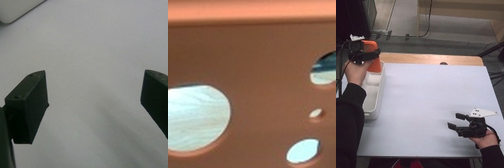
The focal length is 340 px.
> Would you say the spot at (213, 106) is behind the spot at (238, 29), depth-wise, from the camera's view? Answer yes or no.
yes
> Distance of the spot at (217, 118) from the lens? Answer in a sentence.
It's 37.7 centimetres away.
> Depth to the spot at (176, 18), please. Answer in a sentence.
The depth is 5.3 centimetres.
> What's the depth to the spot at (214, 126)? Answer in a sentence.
The spot at (214, 126) sits about 36.9 centimetres away.
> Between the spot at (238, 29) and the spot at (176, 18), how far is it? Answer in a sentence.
My estimate is 1.0 centimetres.
